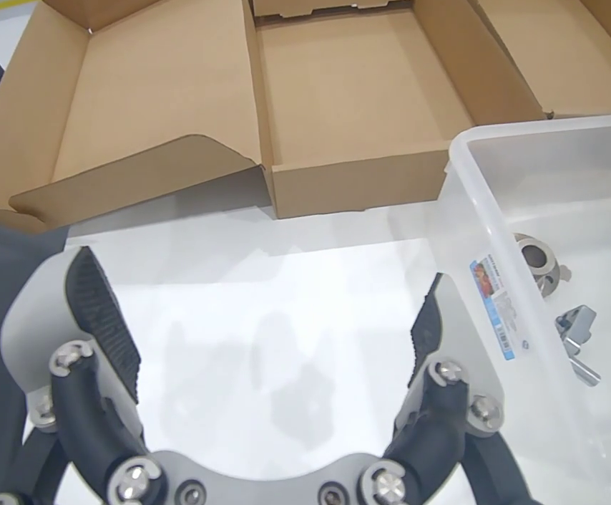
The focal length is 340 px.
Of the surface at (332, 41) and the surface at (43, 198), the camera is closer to the surface at (43, 198).
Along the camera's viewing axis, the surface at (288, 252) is 29.0 centimeters out.
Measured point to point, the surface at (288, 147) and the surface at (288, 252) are 11.3 centimeters apart.
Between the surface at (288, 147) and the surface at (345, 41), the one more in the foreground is the surface at (288, 147).
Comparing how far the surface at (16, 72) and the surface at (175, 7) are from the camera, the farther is the surface at (175, 7).
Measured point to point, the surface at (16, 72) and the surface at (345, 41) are 35.6 centimeters apart.
